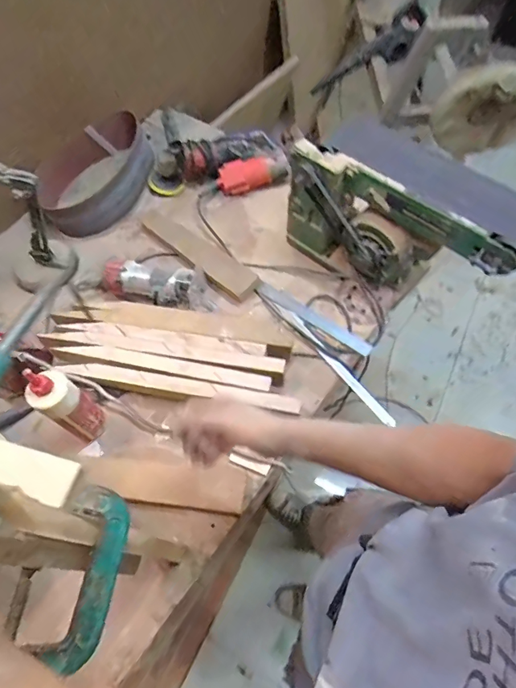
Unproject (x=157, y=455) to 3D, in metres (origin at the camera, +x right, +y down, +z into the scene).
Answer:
(-0.190, 0.211, 0.789)

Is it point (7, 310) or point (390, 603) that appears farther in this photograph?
point (7, 310)

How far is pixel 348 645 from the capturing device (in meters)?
0.38

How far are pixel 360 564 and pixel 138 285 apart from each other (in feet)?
2.17

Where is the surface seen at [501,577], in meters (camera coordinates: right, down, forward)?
(0.142, 0.136, 0.243)

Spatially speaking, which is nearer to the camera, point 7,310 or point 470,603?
point 470,603

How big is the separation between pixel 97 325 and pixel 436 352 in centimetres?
127.8

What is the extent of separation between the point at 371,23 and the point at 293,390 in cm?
126.4

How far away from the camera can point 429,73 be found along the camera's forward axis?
146.8cm

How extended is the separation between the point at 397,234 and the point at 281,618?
44.54 inches

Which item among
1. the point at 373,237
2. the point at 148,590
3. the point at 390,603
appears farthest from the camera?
the point at 373,237

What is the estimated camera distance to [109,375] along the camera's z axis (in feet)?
2.57

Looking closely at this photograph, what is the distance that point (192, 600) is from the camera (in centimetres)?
118.1

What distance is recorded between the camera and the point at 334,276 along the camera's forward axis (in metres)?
0.91

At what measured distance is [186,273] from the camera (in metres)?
0.85

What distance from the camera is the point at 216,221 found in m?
0.99

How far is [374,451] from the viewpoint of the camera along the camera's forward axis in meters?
0.46

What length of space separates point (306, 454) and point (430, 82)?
1.62 meters

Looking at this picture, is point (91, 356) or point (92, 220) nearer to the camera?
point (91, 356)

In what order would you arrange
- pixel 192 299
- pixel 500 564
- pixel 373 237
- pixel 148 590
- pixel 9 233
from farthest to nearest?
pixel 9 233 > pixel 192 299 > pixel 373 237 > pixel 148 590 > pixel 500 564

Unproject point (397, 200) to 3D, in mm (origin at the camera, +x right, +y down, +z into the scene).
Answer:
(229, -235, 687)

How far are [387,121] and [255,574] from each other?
4.957 feet

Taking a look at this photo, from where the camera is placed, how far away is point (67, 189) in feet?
3.61
